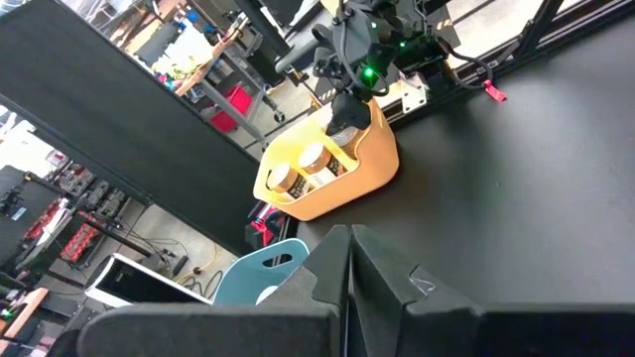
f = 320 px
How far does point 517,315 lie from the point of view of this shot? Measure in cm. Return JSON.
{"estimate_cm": 3.4}
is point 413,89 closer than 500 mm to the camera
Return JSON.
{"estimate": false}
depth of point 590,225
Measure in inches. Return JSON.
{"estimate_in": 13.4}
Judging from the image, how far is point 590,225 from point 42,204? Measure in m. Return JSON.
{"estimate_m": 3.988}
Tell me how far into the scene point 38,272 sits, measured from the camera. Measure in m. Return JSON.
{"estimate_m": 2.601}
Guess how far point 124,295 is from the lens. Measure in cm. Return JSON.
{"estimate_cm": 118.7}
